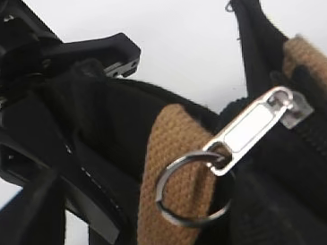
which is deeper pixel (154, 222) or pixel (161, 52)
1) pixel (161, 52)
2) pixel (154, 222)
Answer:
1
Which of the two, pixel (216, 90) or pixel (298, 156), is further from the camera?
1) pixel (216, 90)
2) pixel (298, 156)
Answer:
1
Along the viewing direction, how far away is pixel (212, 146)?
1) 4.6 inches
2) 0.7 inches
3) 1.3 inches
4) 2.5 inches
Answer:
1
Pixel (44, 62) is how far from the camera?
1) 18.0 inches
2) 8.4 inches
Answer:
2
Give me the depth of pixel (201, 49).
1) 29.1 inches
2) 17.0 inches
Answer:
2
How far apart are pixel (298, 156) and pixel (154, 222) in real space, point to point?
1) 2.0 inches
2) 1.1 inches
Answer:
1
